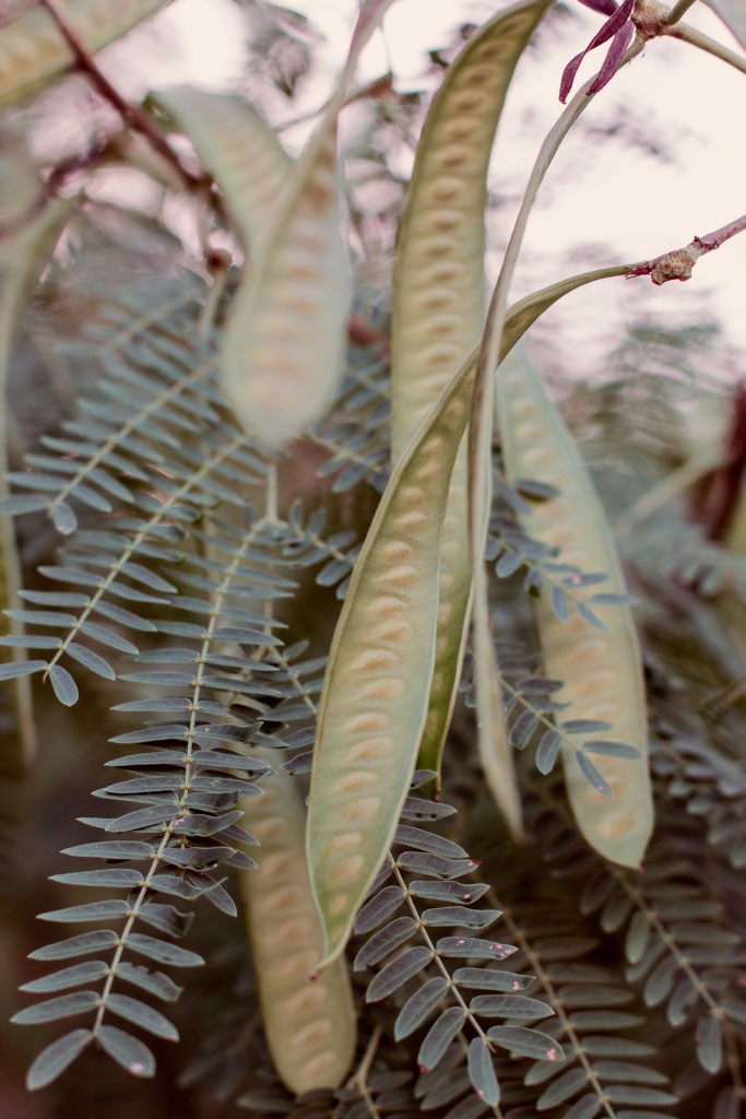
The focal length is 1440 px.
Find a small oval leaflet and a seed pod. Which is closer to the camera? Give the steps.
Small oval leaflet: pixel (527, 1041), depth ≈ 29.1 cm
Seed pod: pixel (578, 640), depth ≈ 34.9 cm
Compare the depths: 29.1 < 34.9
Closer: small oval leaflet
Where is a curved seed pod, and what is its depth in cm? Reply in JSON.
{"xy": [391, 651], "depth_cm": 28.3}
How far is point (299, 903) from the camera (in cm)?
32.5
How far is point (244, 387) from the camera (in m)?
0.24
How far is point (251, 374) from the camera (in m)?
0.24
